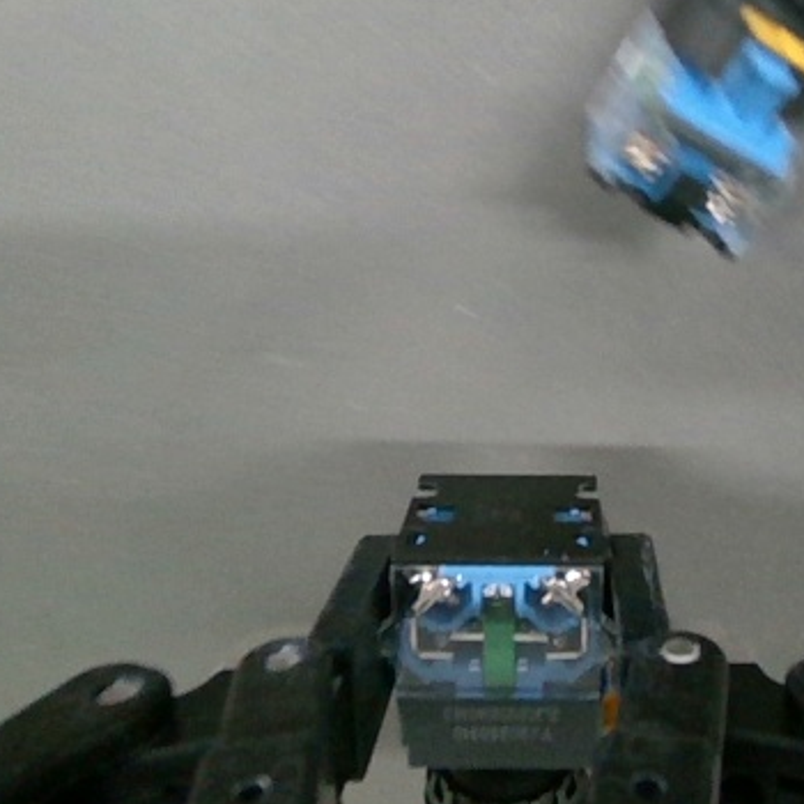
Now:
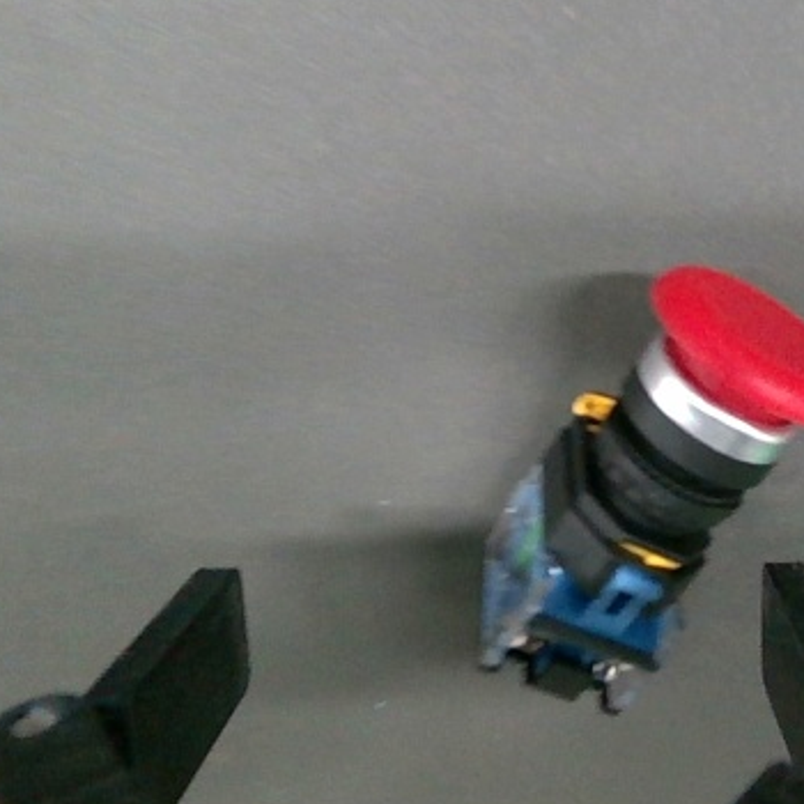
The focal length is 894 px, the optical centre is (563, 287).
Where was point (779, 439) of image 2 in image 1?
out of view
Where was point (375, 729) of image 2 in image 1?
[451, 344]
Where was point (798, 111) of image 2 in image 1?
out of view
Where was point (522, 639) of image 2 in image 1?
[636, 153]
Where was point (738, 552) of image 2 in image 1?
out of view
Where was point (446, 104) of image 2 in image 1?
out of view
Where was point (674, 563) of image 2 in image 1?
out of view
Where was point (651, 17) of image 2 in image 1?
out of view
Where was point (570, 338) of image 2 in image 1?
out of view
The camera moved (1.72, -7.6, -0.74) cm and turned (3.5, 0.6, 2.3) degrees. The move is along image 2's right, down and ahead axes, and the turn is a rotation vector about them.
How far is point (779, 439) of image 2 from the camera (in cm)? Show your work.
Same point in image 1: out of view, so can't triangulate
Depth: about 14.2 cm
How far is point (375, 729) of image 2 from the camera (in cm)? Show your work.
Same point in image 1: (451, 344)
Lens distortion: small
Without the rotation = (451, 344) rotated by (-3.5, -0.6, -2.3) degrees = (444, 404)
Shift in y = 404 - 729 = -325 px
Pixels from centre = 404 - 287 = 117 px
Depth = (focal length * move down - pixels from centre * move ahead) / shift = (894 * (-7.6) - 117 * (-0.74)) / (-325) = (-6794.4 - (-86.58)) / (-325) = -6707.82 / (-325) = 20.6 cm
